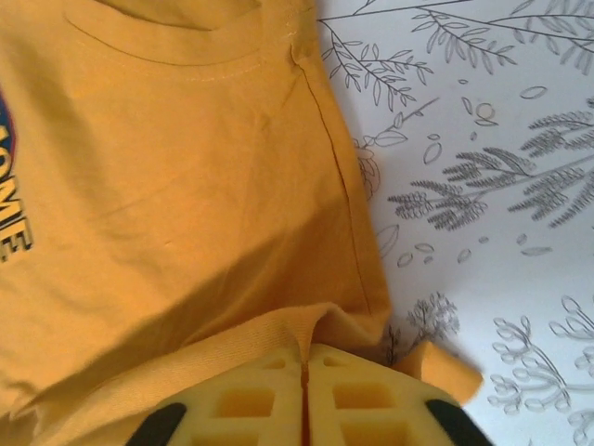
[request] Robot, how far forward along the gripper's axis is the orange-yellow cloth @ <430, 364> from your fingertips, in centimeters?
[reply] 2.7 cm
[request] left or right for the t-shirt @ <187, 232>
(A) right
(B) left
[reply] B
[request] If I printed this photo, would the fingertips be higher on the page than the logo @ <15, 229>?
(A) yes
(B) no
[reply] B
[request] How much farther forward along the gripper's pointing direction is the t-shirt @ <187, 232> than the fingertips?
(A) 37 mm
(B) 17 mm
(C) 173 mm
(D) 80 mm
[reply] D
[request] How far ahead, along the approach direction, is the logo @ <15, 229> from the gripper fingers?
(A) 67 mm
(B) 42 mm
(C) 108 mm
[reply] C
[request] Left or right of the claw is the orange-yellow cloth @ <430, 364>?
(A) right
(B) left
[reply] A
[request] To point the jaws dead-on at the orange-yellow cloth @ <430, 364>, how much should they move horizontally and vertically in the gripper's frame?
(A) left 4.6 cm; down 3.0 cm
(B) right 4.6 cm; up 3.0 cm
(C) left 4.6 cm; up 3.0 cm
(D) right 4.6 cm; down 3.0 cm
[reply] D
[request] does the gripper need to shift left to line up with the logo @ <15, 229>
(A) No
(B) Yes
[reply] B
